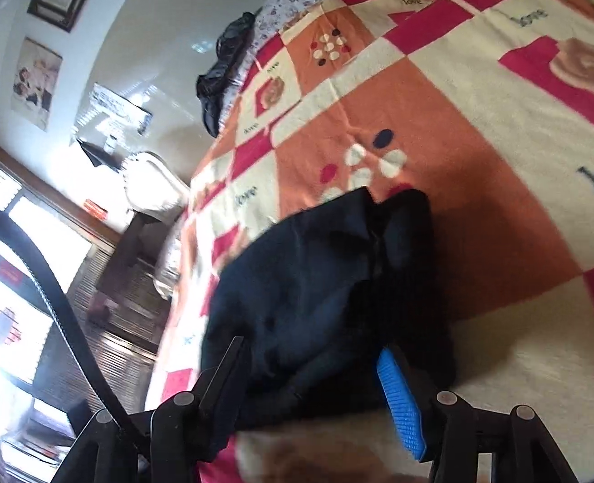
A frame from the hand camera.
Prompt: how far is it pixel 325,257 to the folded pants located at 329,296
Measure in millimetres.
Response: Around 28 mm

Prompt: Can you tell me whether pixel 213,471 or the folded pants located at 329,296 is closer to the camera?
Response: The folded pants located at 329,296

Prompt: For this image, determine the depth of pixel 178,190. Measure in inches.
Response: Around 65.1 in

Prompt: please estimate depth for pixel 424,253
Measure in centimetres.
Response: Around 14.1 cm

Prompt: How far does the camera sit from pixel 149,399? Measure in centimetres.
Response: Around 42.2 cm

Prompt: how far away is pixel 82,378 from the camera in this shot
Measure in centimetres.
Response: Around 160.7 cm

